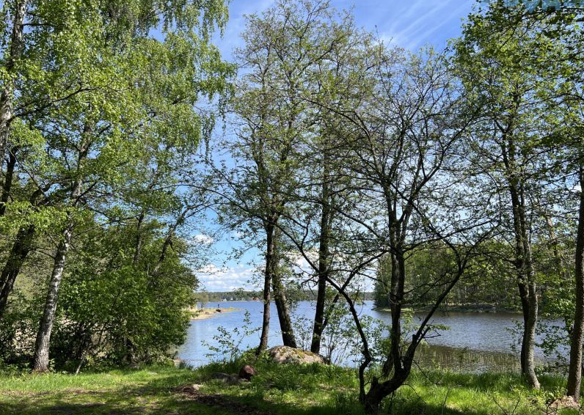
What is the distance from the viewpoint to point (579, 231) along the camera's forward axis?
6.08 metres

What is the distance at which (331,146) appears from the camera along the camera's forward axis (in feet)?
19.1

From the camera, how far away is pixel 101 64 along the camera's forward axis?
8.81 m

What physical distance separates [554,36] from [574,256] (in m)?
3.79

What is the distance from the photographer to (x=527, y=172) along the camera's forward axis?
563cm

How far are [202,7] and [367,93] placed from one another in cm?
1052

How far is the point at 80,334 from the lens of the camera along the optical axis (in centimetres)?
1134

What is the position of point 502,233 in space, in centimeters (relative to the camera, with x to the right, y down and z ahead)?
(258, 32, 478)

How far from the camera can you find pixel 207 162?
248 inches

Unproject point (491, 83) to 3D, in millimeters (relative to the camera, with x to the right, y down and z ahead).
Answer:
(3494, -2173, 6851)

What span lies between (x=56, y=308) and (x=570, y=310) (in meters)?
13.0

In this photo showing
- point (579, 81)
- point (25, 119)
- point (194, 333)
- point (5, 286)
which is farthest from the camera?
point (194, 333)

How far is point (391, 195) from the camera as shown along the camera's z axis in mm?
5179

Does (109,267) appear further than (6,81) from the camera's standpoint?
Yes

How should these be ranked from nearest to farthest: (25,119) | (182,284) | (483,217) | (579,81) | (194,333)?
(483,217) < (579,81) < (25,119) < (182,284) < (194,333)

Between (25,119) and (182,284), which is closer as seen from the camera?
(25,119)

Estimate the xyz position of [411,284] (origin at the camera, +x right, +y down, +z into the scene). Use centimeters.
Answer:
(182, 118, 593)

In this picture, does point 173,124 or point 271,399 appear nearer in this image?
point 271,399

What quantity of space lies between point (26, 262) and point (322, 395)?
10.5 meters

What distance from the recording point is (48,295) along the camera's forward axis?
30.8 ft

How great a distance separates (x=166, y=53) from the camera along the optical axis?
40.1ft

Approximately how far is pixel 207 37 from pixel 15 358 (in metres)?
12.2

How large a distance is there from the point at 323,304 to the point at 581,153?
710 centimetres
